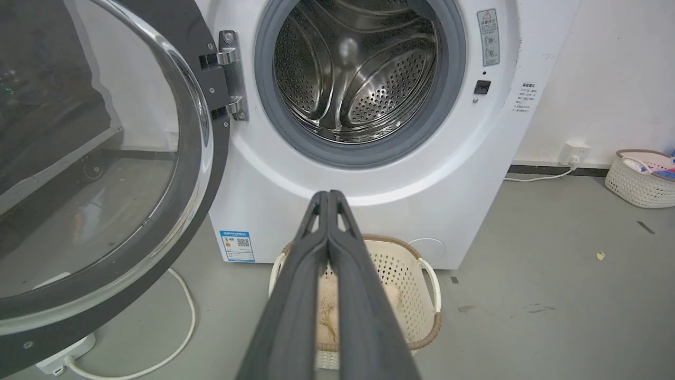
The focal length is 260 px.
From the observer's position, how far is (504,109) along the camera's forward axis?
418 mm

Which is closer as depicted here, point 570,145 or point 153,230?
point 153,230

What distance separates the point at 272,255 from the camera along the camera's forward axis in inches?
24.96

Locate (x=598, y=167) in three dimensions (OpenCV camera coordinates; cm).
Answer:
(116.9, -8.1, 108.7)

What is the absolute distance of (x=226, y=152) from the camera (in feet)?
1.391

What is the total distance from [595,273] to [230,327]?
0.982 meters

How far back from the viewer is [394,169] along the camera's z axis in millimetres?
510

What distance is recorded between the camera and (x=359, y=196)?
21.42 inches

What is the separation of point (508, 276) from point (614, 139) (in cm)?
89.6

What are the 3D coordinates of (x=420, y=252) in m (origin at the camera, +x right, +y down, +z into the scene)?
(0.205, 0.162, 0.622)

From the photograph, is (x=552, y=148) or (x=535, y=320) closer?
(x=535, y=320)

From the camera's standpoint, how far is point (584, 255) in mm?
746

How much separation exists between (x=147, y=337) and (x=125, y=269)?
39.4 centimetres

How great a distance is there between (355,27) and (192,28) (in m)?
0.399

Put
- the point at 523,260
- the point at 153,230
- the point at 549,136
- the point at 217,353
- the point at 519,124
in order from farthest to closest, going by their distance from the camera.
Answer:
the point at 549,136 → the point at 523,260 → the point at 217,353 → the point at 519,124 → the point at 153,230

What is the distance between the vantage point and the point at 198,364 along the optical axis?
1.616ft

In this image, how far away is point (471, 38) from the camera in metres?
0.377

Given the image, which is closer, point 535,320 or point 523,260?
point 535,320

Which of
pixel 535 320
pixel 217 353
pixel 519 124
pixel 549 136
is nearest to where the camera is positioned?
pixel 519 124

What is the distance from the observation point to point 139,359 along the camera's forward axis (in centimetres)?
49.4

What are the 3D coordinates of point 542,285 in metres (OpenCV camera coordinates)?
(0.553, 0.267, 0.665)

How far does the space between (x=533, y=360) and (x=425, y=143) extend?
1.671 ft

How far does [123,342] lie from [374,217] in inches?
23.26
